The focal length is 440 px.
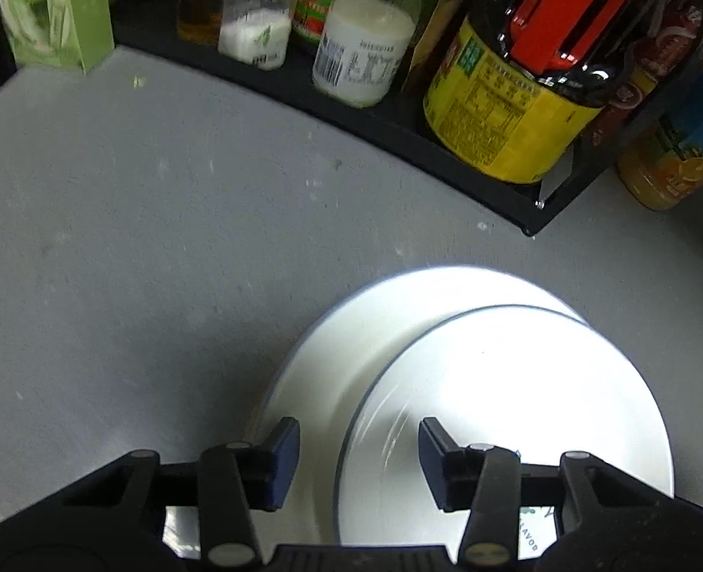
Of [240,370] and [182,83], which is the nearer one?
[240,370]

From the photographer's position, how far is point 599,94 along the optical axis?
0.647 ft

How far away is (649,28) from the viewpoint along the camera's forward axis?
0.164m

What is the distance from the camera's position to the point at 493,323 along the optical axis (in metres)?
0.165

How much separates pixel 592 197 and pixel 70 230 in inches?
14.32

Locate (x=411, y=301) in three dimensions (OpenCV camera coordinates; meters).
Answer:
(0.023, 0.006, 0.170)

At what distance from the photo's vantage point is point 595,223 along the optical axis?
0.307 metres

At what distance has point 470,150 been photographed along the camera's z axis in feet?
0.807

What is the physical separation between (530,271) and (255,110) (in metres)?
0.201

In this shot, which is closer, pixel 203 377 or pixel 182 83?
pixel 203 377

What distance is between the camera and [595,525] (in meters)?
0.058

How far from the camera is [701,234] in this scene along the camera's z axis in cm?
36.3

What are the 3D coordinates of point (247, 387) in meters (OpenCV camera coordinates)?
(-0.048, 0.046, 0.196)

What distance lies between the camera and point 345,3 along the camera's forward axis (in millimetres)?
225

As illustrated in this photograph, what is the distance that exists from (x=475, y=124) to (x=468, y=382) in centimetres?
14.6

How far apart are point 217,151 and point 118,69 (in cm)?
11.0

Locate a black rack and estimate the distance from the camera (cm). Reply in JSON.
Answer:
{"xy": [423, 154], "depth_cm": 26.3}

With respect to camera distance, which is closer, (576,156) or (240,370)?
(240,370)
